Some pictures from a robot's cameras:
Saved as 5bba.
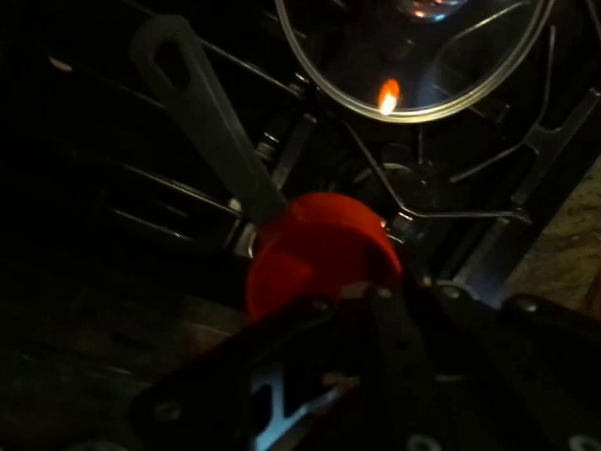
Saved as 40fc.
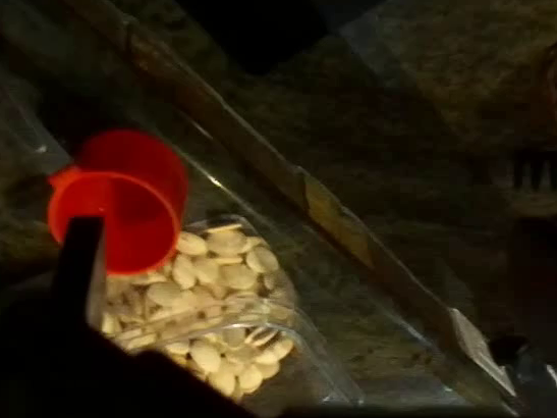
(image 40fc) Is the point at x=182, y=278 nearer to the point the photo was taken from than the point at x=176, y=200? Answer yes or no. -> no
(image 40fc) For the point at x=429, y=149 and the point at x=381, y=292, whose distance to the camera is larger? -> the point at x=429, y=149
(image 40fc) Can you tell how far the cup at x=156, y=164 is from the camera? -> about 291 millimetres
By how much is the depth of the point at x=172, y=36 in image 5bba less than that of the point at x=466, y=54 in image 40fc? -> 391 millimetres
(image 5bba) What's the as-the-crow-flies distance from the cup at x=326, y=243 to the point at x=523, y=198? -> about 330 millimetres
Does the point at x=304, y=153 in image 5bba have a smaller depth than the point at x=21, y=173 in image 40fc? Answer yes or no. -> no
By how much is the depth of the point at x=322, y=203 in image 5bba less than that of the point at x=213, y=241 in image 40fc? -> 200 millimetres
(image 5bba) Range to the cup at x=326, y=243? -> about 154 millimetres
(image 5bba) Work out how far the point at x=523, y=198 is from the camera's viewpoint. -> about 419 millimetres
